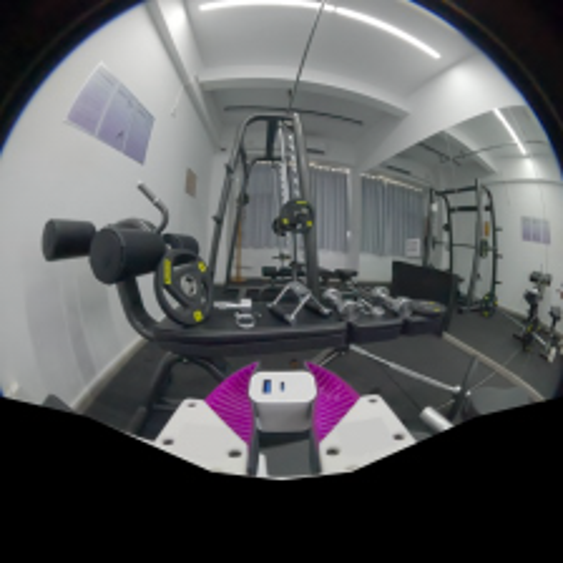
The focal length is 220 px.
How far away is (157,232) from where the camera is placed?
667 millimetres

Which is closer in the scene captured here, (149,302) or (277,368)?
(277,368)

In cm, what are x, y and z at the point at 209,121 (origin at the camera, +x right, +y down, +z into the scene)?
(-107.0, -236.1, 249.4)

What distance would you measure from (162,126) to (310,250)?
1.89 metres

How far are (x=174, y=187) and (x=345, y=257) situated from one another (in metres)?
3.69

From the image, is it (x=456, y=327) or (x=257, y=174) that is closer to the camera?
(x=456, y=327)

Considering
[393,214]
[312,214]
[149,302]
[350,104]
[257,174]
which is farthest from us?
[393,214]

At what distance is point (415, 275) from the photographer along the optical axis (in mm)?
2389

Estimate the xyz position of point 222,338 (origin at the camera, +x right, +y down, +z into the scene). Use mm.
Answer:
(-175, 169, 617)

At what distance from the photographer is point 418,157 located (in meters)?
3.62

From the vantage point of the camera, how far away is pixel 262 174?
410.3 cm

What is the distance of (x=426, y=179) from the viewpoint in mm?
4062

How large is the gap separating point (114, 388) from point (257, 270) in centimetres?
371.3

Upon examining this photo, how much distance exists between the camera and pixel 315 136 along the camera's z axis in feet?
12.20

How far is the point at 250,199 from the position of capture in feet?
13.78

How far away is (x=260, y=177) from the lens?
13.484 feet

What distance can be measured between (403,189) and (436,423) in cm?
554.8
